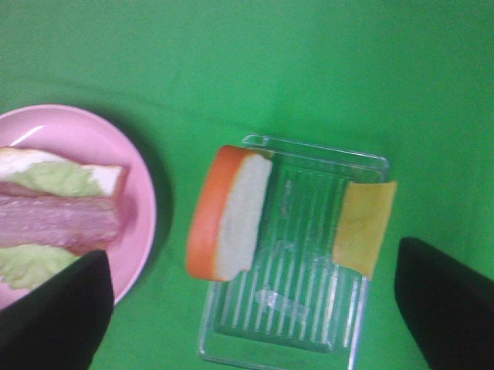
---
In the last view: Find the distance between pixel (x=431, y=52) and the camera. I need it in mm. I'd say 402 millimetres.
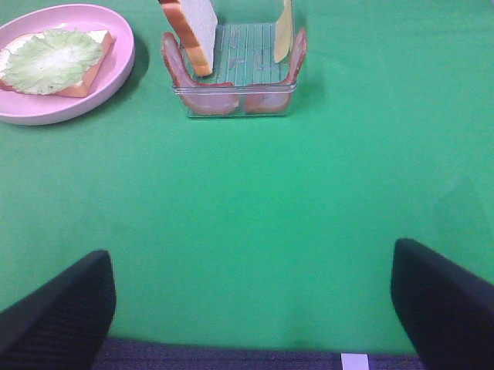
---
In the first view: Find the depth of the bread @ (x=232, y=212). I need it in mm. That's 262 millimetres.
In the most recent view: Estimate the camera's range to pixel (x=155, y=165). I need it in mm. The depth is 407 millimetres.
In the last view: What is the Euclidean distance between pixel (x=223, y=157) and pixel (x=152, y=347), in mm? roughly 191 millimetres
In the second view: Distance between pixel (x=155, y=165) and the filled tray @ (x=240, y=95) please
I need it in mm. About 116 millimetres, straight-line.
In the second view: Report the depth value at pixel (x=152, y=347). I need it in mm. Depth: 308 millimetres.
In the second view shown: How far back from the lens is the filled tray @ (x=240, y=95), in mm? Approximately 404 millimetres.
